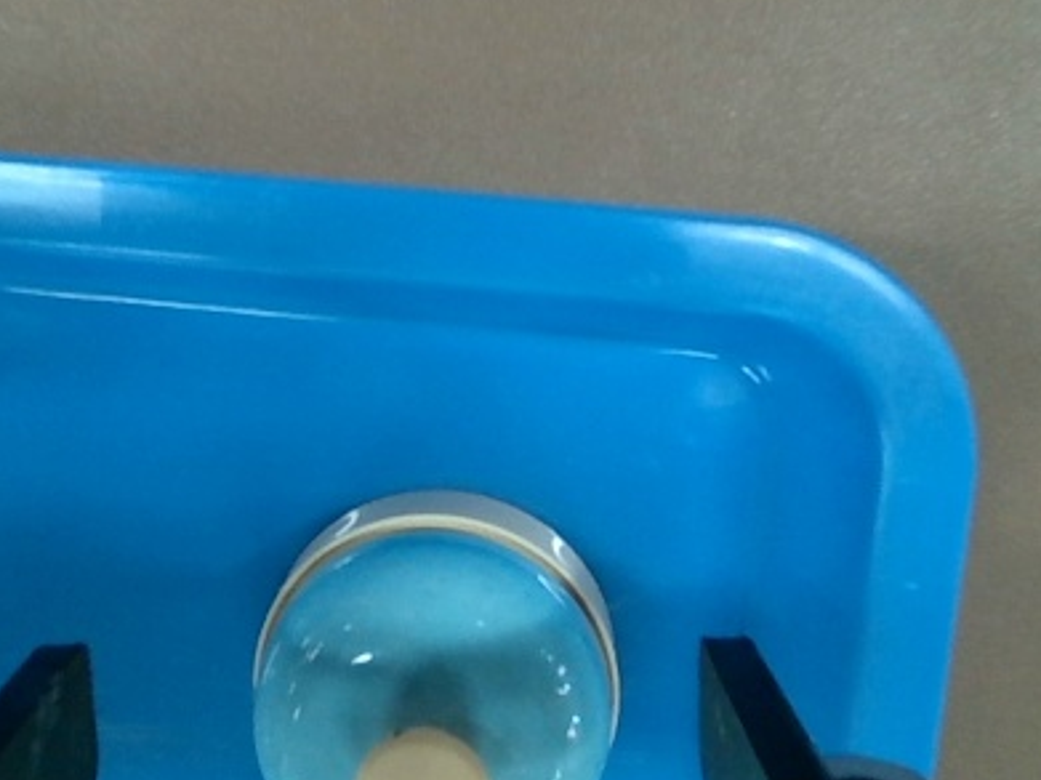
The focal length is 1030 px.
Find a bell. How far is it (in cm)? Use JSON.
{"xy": [435, 696], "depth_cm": 15.3}
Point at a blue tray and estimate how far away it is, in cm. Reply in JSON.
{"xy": [403, 211], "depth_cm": 15.0}
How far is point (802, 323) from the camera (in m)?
0.148
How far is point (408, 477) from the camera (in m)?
0.185
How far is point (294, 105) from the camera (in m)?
0.182
